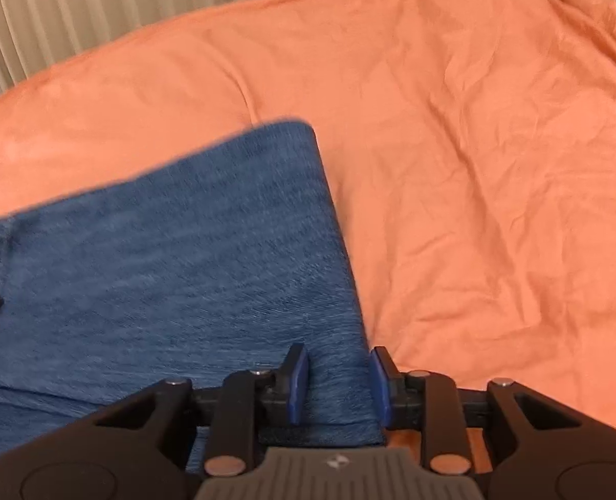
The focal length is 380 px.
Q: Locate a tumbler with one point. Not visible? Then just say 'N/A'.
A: N/A
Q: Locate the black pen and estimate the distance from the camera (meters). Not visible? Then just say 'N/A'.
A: N/A
